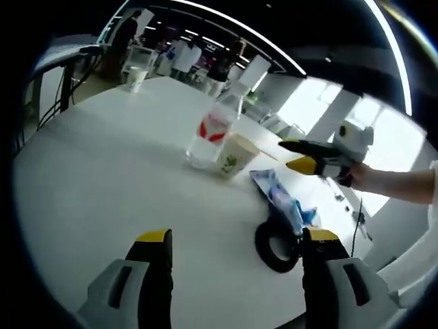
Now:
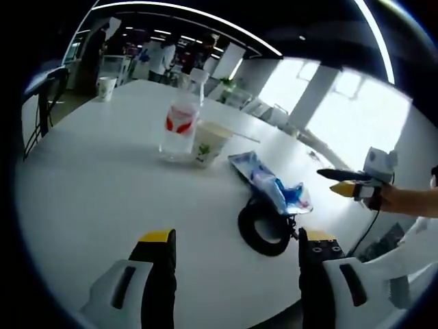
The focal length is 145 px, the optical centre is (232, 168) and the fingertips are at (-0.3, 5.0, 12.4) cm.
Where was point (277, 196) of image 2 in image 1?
[295, 218]
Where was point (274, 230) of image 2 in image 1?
[286, 248]
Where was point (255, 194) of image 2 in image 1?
[273, 212]
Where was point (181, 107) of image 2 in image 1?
[218, 118]
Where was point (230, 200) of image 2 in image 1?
[249, 215]
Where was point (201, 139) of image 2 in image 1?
[230, 151]
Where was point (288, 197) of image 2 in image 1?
[303, 219]
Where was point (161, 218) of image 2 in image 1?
[177, 223]
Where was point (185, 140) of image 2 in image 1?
[215, 148]
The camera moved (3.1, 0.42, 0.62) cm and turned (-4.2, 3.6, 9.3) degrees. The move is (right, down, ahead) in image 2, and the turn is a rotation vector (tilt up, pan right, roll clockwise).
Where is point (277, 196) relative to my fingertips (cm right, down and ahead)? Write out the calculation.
In image 1: (295, 218)
Lens distortion: too large to triangulate
Depth by eye: about 22.9 cm
Right of the camera: about 7.5 cm
Down from the camera: about 4.6 cm
Offset = (right, down, depth) - fingertips = (7.5, 4.6, 22.9) - (-0.3, 5.0, 12.4) = (7.8, -0.4, 10.5) cm
Would closing now pinch that exact spot? no
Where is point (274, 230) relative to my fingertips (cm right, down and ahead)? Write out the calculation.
In image 1: (286, 248)
Lens distortion: too large to triangulate
Depth by eye: about 24.5 cm
Right of the camera: about 7.9 cm
Down from the camera: about 11.5 cm
Offset = (right, down, depth) - fingertips = (7.9, 11.5, 24.5) - (-0.3, 5.0, 12.4) = (8.2, 6.5, 12.1) cm
Would closing now pinch that exact spot? no
